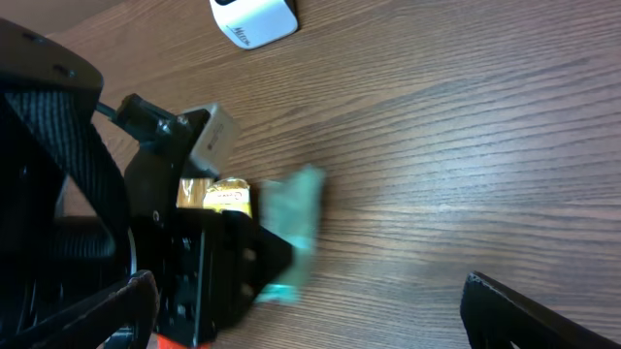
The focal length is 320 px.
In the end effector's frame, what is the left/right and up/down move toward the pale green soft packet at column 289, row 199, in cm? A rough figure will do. 2 centimeters left, 11 centimeters down
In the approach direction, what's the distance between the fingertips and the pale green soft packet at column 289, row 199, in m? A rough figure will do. About 0.25 meters
